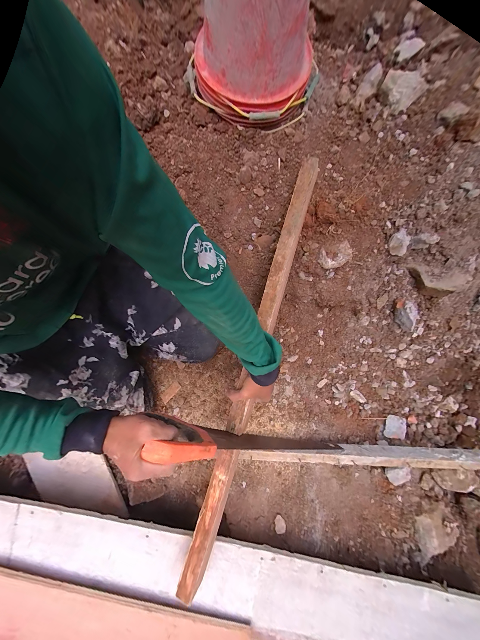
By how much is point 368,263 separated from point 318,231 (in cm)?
16.1

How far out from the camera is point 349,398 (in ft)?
2.178

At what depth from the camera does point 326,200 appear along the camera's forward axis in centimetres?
54.8

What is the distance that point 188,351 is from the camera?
50.8cm

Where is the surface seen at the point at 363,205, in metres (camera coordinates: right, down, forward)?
(0.317, -0.294, 0.542)

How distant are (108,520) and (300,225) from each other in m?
0.837

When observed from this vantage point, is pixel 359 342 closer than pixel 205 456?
No

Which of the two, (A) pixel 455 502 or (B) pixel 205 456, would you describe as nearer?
(B) pixel 205 456

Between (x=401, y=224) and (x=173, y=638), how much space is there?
113.2 cm

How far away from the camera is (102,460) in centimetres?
59.5

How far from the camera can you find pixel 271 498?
1.909 ft

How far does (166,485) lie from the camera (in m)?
0.596

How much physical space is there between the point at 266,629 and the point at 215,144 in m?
1.220

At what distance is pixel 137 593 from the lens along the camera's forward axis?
0.493 meters

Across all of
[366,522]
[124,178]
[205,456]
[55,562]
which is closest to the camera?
[124,178]

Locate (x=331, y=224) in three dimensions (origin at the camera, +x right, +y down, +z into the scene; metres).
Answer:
(0.238, -0.246, 0.547)

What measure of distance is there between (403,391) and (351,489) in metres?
0.332

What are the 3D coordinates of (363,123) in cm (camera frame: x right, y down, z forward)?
(33.0, -52.4, 56.4)

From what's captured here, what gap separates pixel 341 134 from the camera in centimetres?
57.2

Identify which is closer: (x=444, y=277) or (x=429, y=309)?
(x=444, y=277)

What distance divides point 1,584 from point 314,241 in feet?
3.552

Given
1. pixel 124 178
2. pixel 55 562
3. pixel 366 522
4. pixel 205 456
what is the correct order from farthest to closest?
pixel 366 522 → pixel 55 562 → pixel 205 456 → pixel 124 178

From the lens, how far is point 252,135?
57.8 centimetres
